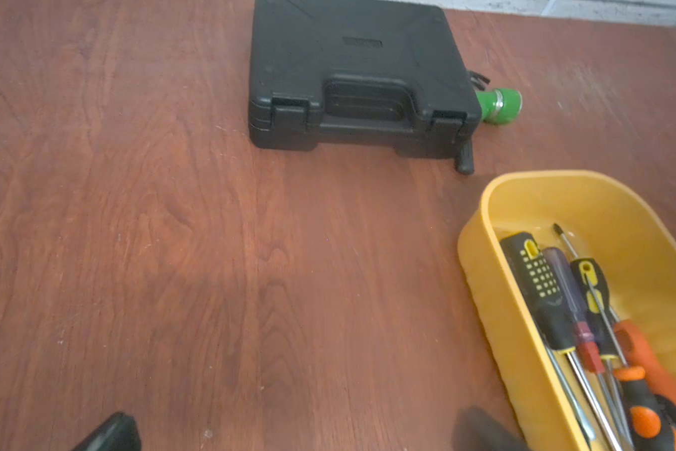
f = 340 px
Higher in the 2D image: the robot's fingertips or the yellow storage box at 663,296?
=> The yellow storage box at 663,296
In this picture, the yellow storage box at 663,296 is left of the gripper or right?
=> right
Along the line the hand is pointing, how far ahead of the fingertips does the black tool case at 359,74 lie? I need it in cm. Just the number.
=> 30.0
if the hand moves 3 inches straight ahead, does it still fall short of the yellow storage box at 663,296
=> Yes
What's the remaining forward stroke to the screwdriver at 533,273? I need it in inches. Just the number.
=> 6.4
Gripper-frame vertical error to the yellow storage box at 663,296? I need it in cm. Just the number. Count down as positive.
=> 8.6
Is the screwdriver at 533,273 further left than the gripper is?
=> No
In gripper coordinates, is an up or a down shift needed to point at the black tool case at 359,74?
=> up
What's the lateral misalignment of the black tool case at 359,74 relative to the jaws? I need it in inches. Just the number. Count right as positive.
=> 2.3
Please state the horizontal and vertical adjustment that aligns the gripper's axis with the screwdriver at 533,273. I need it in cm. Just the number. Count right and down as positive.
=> [18.7, 6.4]
